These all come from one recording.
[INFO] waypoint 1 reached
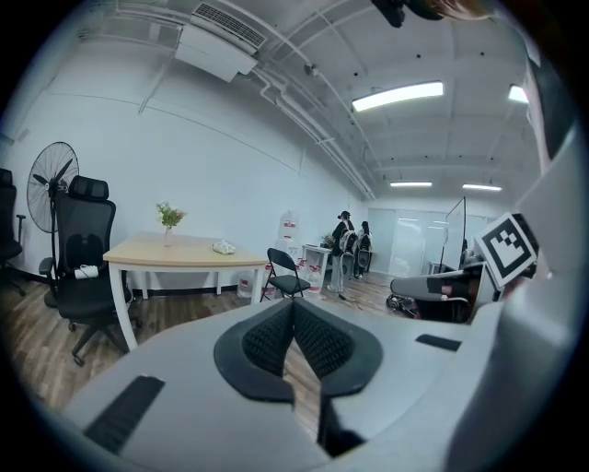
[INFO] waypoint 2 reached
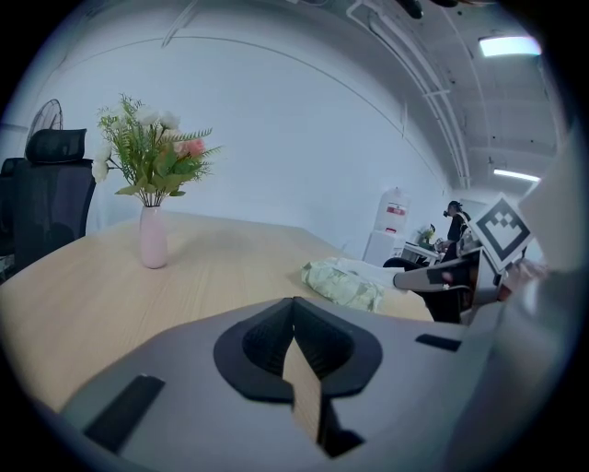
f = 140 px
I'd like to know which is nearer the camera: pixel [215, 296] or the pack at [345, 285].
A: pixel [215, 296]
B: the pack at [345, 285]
A
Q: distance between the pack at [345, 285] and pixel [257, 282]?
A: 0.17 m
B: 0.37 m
A
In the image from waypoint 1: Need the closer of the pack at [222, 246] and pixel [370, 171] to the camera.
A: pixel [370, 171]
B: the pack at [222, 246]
B
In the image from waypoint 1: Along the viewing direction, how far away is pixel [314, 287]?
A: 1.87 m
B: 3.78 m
A
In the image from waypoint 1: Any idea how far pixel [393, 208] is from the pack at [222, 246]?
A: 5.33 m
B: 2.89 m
A
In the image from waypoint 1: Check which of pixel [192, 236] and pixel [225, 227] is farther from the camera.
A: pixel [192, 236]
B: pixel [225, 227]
B
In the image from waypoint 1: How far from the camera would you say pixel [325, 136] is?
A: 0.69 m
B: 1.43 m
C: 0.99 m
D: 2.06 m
D
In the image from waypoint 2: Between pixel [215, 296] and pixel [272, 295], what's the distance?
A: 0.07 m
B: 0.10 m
B
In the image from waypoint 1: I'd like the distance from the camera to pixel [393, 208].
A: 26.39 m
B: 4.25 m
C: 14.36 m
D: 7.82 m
B
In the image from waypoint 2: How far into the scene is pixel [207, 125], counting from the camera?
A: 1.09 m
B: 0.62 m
B
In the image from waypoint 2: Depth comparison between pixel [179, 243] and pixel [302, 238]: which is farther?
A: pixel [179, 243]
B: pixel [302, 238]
B
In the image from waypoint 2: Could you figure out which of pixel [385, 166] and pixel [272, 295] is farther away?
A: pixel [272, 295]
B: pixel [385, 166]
B
